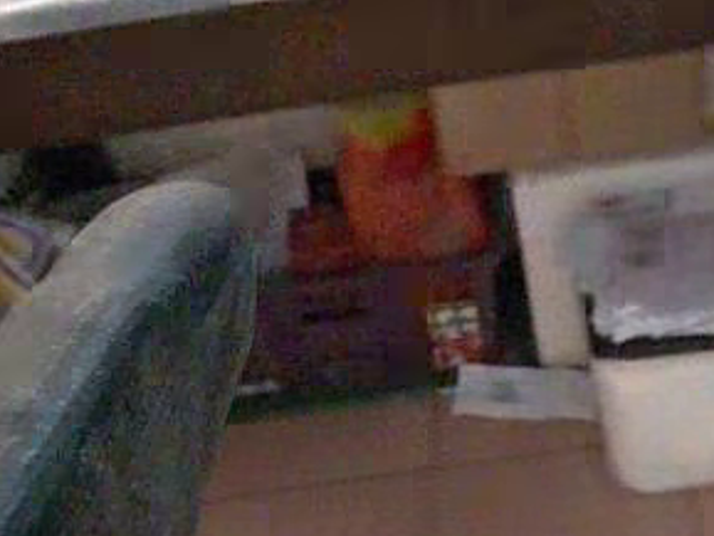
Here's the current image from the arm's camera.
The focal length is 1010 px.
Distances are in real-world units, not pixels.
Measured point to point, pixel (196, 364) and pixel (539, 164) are 1.034 metres apart.
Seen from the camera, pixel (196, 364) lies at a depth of 0.085 metres.
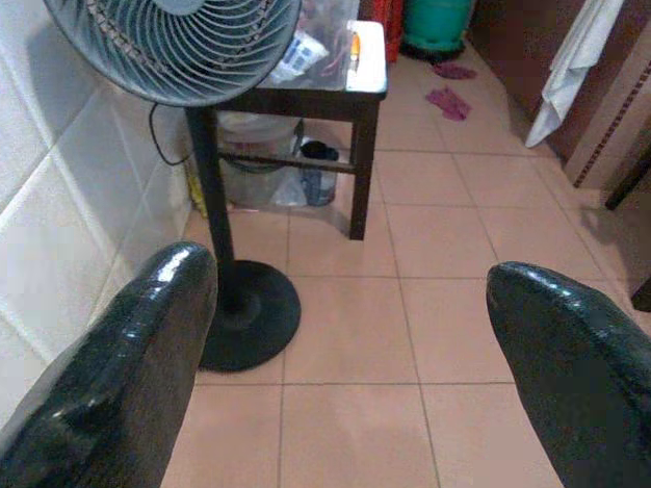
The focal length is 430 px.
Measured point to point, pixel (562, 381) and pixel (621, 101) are 1.360 metres apart.
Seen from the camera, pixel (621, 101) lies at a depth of 1.130 metres.
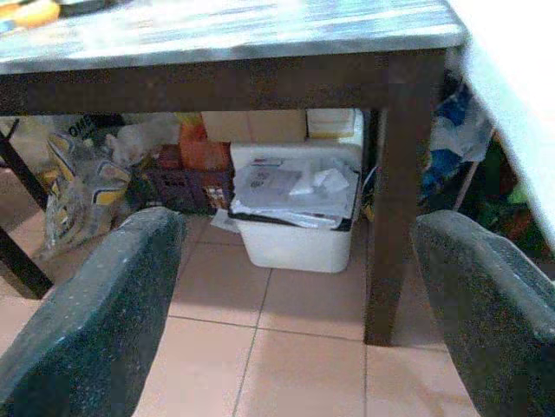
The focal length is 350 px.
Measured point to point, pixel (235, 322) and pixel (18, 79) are 0.699 metres apart.
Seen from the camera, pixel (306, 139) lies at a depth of 1.019 metres.
